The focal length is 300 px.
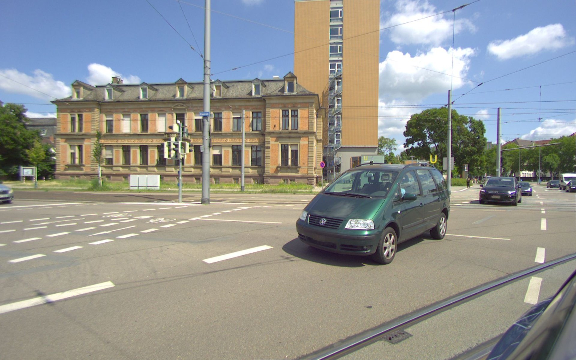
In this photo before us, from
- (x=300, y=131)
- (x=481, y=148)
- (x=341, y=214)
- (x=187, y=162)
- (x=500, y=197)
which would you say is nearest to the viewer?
(x=341, y=214)

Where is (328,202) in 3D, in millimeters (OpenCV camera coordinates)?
(837, 484, 5659)

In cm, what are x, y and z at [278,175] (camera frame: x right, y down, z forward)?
(-67, -10, 3624)

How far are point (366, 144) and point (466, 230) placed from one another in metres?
55.7

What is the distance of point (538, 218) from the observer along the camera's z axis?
10.5 metres

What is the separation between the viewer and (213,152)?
3871cm

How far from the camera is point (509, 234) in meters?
7.83

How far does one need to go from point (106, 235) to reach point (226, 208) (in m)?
5.65

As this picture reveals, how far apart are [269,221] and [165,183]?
3058 centimetres

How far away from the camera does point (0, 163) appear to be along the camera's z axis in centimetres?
4264

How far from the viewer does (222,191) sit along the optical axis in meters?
27.8

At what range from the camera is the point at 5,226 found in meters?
8.92

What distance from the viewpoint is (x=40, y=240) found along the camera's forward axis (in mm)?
6975

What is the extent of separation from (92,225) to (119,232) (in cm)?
175

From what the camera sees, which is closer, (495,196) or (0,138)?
(495,196)

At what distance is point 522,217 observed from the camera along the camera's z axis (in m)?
10.9

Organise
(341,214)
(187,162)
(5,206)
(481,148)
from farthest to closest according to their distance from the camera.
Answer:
(481,148), (187,162), (5,206), (341,214)

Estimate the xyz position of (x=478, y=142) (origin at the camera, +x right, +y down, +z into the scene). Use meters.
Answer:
(49.04, -8.29, 74.91)

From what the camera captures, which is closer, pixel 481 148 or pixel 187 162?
pixel 187 162

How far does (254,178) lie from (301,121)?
29.3ft

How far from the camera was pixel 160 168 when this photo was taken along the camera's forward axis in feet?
130

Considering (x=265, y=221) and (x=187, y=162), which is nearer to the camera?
(x=265, y=221)

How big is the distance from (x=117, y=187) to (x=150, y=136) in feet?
38.1
